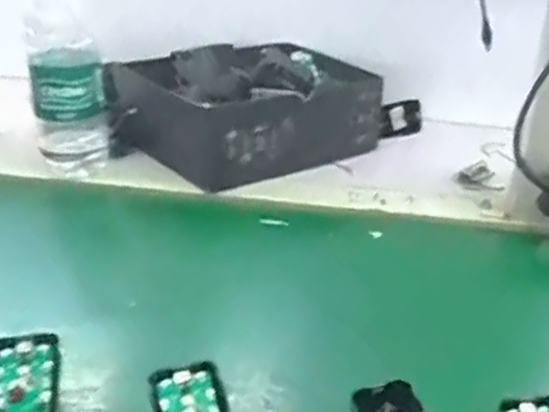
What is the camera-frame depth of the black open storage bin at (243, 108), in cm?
83.1
